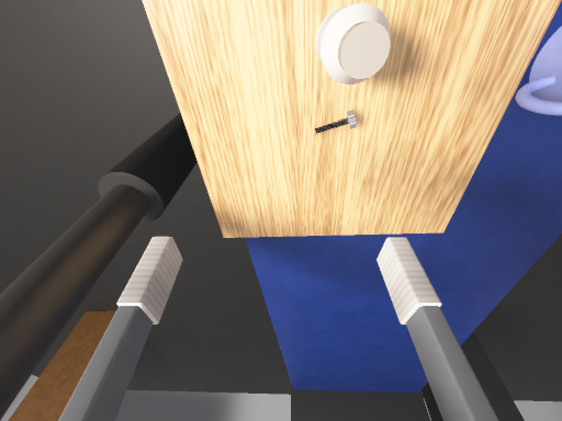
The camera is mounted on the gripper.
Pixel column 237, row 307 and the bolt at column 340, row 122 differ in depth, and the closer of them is the bolt at column 340, row 122.
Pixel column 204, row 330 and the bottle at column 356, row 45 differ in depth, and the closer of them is the bottle at column 356, row 45.
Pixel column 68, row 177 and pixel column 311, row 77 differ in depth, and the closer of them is pixel column 311, row 77.
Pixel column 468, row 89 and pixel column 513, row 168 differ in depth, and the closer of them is pixel column 468, row 89.
